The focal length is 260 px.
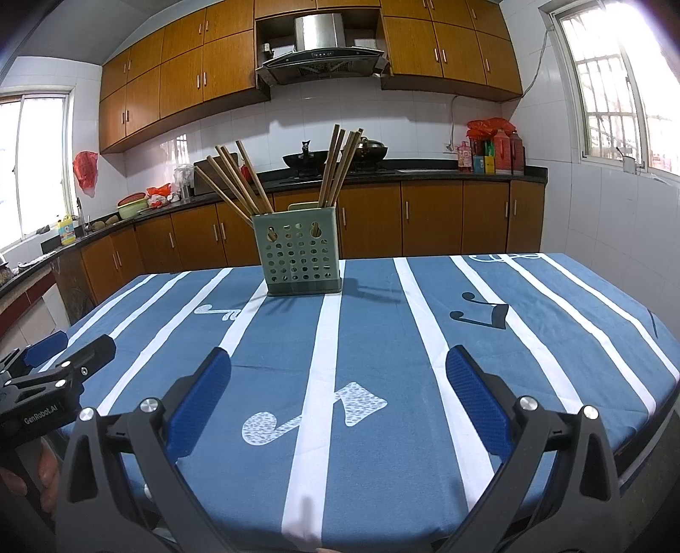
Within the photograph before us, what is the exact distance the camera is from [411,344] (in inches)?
11.62

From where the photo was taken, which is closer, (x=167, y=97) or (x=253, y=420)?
(x=253, y=420)

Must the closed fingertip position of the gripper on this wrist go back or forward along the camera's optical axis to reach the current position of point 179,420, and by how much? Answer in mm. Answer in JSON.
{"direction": "back", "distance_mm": 66}

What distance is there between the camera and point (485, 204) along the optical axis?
58.12 inches

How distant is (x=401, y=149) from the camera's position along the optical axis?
185.8 cm

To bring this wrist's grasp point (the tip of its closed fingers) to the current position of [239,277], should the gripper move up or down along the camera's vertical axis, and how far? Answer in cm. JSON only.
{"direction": "up", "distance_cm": 3.5}

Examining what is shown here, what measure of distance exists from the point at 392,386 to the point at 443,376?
5.6cm

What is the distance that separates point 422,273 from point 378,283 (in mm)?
94

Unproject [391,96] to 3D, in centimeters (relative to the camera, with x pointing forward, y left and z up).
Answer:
(168.5, -41.9, 143.9)

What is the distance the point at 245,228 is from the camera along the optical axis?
5.008 ft

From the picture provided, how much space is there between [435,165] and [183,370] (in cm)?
216.0

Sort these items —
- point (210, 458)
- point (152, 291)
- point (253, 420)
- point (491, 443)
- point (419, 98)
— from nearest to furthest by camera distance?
point (491, 443) → point (210, 458) → point (253, 420) → point (152, 291) → point (419, 98)

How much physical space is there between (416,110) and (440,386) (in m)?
2.147

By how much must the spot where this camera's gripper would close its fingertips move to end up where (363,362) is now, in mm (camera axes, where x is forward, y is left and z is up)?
(147, -26, -57)

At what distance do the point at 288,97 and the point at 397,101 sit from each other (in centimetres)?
86.7

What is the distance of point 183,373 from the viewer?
0.262 metres

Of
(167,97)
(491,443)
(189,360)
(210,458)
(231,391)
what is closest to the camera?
(491,443)

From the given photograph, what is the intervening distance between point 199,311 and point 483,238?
1.716 m

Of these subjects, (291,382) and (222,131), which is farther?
(222,131)

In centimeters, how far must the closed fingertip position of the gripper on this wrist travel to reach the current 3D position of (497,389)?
7.8

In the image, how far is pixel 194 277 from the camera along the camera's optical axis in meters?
0.550

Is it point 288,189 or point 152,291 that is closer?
point 152,291

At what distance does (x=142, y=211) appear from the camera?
169.9cm

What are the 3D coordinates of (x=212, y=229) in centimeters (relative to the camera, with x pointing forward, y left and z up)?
(152.1, 81.0, 30.5)

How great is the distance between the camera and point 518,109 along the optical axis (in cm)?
142.9

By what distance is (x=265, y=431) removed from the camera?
0.197 m

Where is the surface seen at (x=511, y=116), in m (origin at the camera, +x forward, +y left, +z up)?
(1.557, -1.484, 1.381)
